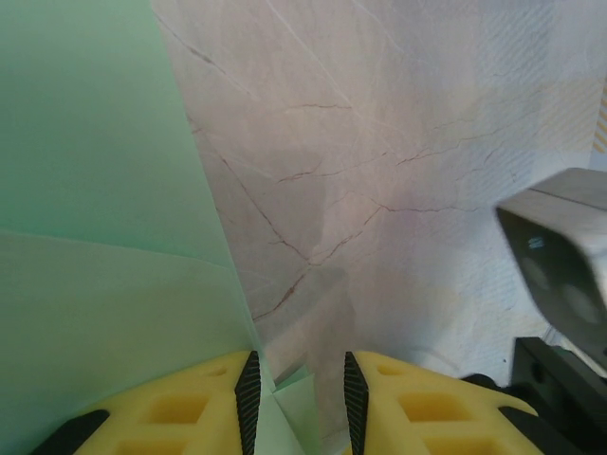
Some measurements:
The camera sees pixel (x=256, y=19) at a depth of 3 in.
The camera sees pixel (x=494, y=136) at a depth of 7 in.
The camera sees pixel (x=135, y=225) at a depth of 3 in.
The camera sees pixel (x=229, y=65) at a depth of 3 in.
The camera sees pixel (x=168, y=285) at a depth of 3 in.
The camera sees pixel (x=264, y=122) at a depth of 3 in.
